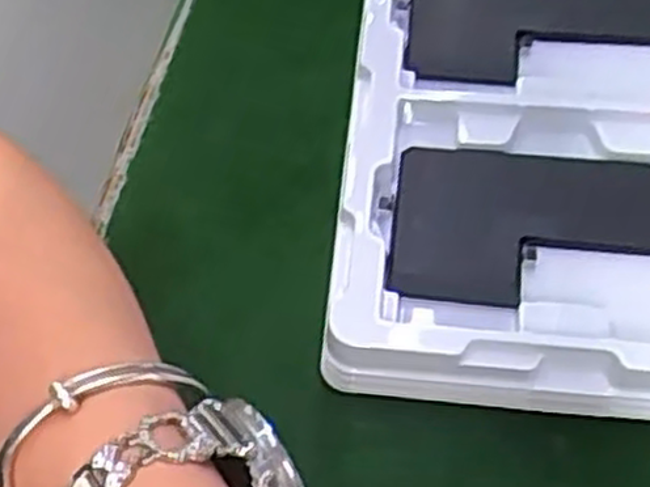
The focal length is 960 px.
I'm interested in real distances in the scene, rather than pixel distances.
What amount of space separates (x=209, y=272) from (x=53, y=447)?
11.5cm

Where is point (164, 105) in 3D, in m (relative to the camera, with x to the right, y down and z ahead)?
(-0.067, -0.057, 0.397)

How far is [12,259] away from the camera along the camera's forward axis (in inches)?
10.83

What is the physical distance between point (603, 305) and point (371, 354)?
0.076 m

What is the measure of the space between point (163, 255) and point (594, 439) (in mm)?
162

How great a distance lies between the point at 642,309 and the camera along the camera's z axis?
0.305 meters

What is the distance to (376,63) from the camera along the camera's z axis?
35.9 cm

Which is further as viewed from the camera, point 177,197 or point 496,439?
point 177,197

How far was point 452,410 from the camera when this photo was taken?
0.312 metres

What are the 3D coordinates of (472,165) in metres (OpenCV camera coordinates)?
(0.052, -0.028, 0.343)

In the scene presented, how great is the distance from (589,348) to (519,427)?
0.037 metres

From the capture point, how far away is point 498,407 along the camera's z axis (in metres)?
0.310

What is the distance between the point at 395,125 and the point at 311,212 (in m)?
0.044

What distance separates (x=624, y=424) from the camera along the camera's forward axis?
306 mm

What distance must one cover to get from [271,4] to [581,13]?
135 millimetres

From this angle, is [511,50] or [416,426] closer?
[416,426]

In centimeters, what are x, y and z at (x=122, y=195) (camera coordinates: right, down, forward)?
(-7.8, -1.8, 36.4)

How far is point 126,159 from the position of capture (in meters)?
0.382

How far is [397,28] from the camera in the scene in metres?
0.373

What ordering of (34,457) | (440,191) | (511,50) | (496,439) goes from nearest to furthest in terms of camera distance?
(34,457), (496,439), (440,191), (511,50)

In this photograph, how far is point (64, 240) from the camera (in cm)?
28.9

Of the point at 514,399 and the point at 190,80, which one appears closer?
the point at 514,399

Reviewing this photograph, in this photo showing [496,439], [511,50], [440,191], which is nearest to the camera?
[496,439]
